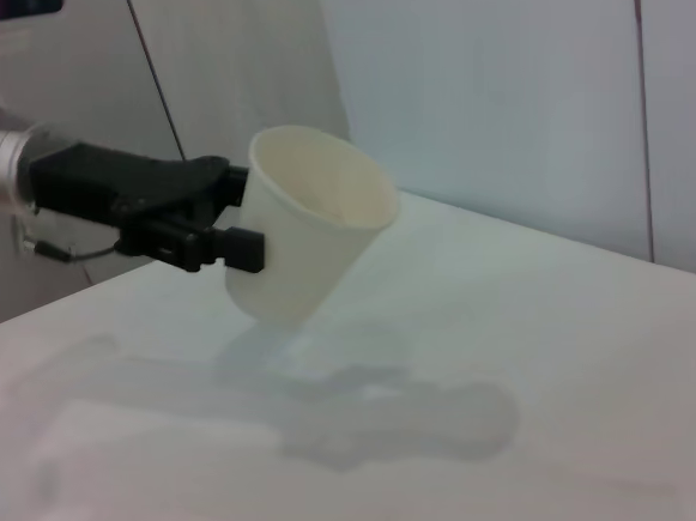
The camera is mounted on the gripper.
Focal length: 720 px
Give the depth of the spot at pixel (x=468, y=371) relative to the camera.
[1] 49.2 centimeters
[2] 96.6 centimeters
1
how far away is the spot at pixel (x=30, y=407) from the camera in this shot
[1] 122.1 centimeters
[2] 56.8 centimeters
2
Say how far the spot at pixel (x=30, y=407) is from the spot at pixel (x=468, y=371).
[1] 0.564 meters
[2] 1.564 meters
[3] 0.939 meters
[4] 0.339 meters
4
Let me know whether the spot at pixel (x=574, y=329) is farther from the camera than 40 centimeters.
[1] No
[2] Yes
2
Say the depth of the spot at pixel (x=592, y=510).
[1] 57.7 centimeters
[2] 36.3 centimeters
2
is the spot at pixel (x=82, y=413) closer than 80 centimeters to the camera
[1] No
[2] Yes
2
